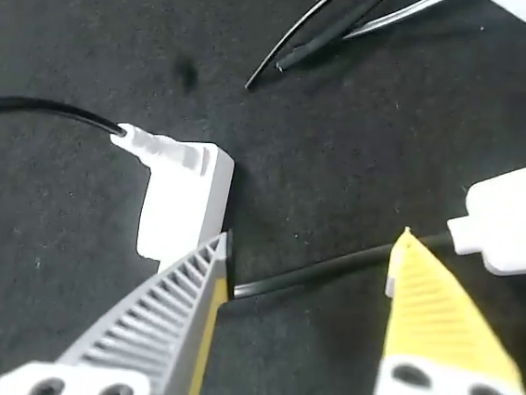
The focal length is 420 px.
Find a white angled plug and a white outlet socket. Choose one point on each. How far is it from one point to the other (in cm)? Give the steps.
White angled plug: pixel (183, 199), depth ≈ 16.4 cm
White outlet socket: pixel (517, 223), depth ≈ 12.3 cm
Difference in the image plane ≈ 10.4 cm
Depth difference = 16.4 − 12.3 = 4.1 cm
Distance = √(difference in the image plane² + depth difference²) = √(10.4² + 4.1²) = 11.2 cm
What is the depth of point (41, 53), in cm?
24.9
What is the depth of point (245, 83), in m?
0.194
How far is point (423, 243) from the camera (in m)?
0.146
